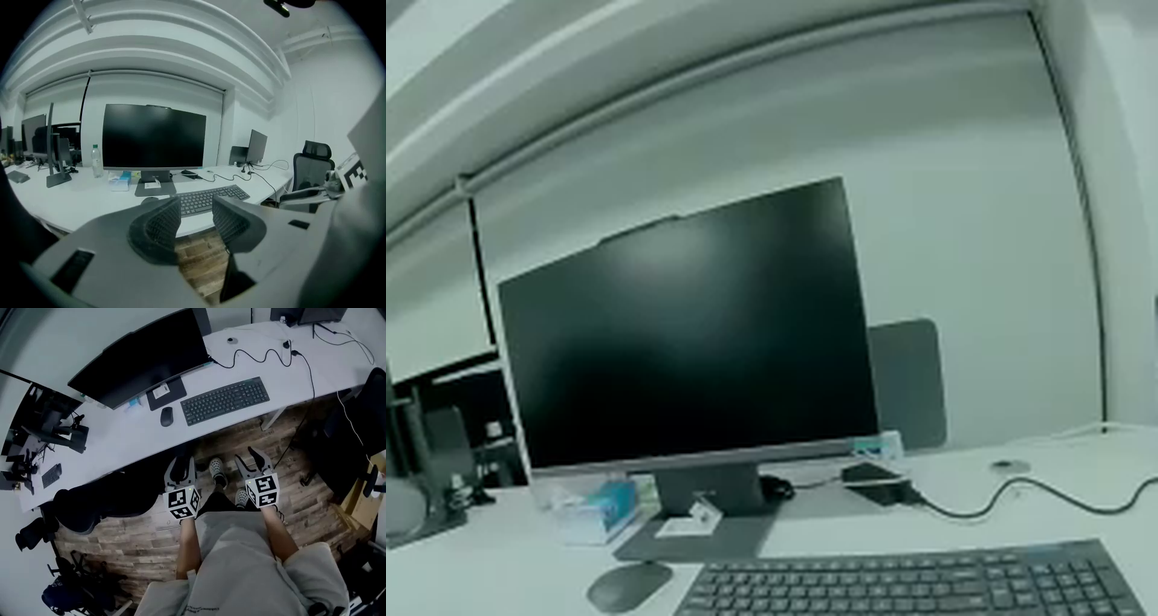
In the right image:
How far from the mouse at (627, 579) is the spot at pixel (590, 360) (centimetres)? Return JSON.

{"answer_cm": 30.5}

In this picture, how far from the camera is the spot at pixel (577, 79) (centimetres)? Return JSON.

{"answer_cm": 110.9}

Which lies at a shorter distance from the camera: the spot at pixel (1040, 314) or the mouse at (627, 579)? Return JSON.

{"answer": "mouse at (627, 579)"}

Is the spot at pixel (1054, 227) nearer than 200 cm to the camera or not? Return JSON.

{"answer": true}

